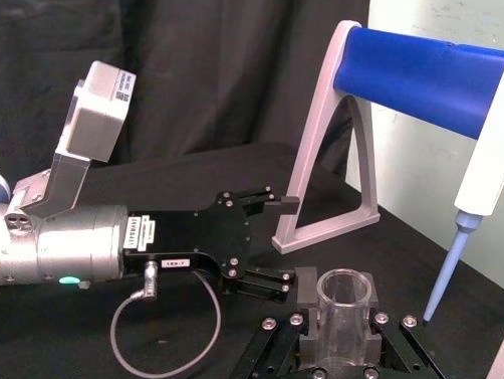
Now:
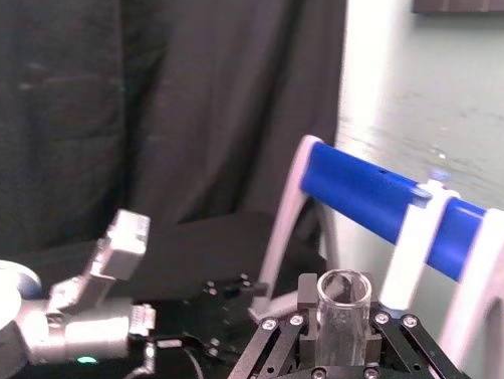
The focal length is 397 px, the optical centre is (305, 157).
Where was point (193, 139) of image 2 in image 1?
[201, 56]
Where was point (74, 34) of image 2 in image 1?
out of view
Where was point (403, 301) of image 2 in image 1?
[488, 204]
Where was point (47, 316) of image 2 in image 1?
[7, 218]
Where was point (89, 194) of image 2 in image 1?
hidden
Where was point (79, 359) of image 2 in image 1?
[61, 279]
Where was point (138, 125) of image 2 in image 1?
[137, 38]
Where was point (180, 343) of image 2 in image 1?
[189, 262]
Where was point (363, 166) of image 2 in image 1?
[423, 43]
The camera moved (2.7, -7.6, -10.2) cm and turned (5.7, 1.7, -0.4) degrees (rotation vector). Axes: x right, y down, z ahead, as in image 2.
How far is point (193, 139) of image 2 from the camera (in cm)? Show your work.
In image 1: (201, 56)
Lens distortion: small
Corrected for the turn = (201, 56) rotated by (-5.7, -1.7, 0.4) degrees = (191, 96)
Shift in y = 96 - 139 = -43 px
Pixels from centre = 96 - 157 = -61 px
Depth = (focal length * move down - pixels from centre * move ahead) / shift = (397 * (-7.6) - (-61) * (-10.2)) / (-43) = (-3017.2 - 622.2) / (-43) = -3639.4 / (-43) = 84.6 cm
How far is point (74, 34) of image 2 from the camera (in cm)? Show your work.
In image 1: out of view, so can't triangulate
Estimated depth: about 66.6 cm
